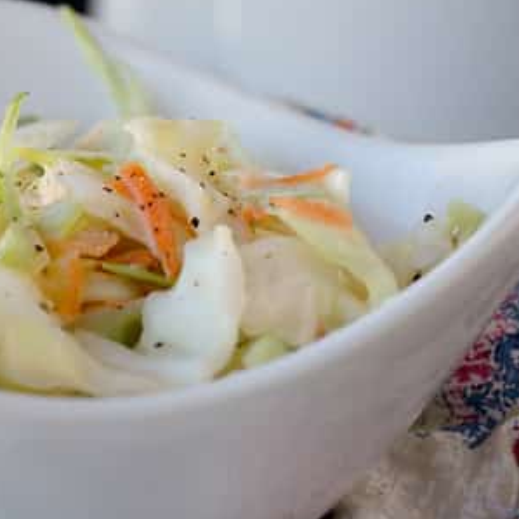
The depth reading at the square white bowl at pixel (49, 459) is 43cm.
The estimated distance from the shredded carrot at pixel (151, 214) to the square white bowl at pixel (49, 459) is 5cm.
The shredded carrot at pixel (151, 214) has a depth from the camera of 47cm.
